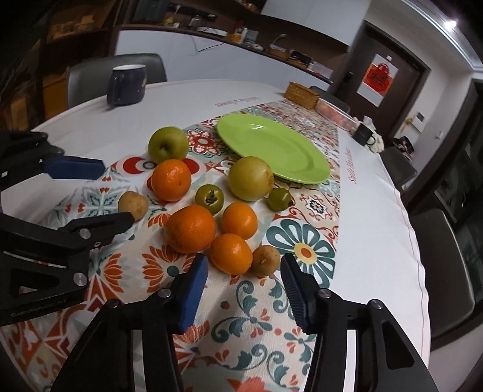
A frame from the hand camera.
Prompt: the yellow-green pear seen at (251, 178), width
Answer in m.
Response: about 0.048 m

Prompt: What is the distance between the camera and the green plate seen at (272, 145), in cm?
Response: about 32.8 cm

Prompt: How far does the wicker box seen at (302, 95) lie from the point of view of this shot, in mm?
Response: about 775 mm

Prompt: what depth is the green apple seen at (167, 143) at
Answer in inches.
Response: about 7.1 in

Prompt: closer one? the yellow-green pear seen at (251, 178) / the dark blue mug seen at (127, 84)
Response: the yellow-green pear

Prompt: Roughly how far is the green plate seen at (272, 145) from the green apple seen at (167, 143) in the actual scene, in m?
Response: about 0.204 m

